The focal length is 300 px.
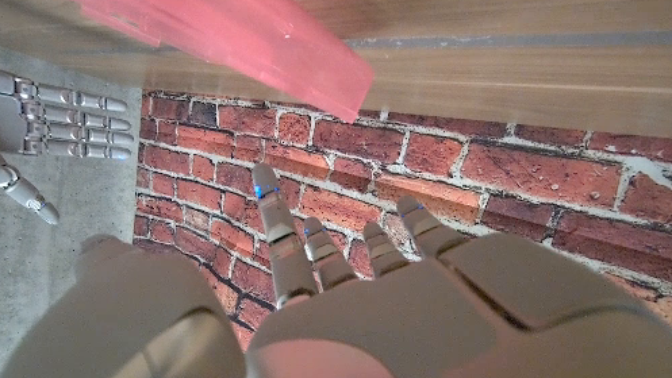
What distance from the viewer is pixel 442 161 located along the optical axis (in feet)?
1.75

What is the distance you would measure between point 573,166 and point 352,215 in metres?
0.34

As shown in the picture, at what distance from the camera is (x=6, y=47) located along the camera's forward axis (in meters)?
0.65

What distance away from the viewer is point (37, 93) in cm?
33.3

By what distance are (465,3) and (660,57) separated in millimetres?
145

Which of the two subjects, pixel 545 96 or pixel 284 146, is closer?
pixel 545 96

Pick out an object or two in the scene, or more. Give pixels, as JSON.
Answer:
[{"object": "case", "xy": [204, 12]}]

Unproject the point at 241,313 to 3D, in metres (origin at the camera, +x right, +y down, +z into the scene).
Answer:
(-0.231, 0.279, 0.693)

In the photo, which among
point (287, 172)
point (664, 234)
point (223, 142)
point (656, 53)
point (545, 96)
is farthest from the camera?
point (223, 142)

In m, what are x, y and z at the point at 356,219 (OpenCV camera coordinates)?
(0.037, 0.056, 0.593)

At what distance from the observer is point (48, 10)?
0.36 m

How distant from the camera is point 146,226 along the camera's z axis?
0.91 meters

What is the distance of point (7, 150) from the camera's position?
0.32 m

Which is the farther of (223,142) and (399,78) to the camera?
(223,142)

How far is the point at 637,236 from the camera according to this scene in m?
0.44

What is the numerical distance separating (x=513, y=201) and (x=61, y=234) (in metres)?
1.12

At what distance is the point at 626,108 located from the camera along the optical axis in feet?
1.12

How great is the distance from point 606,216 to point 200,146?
2.726ft
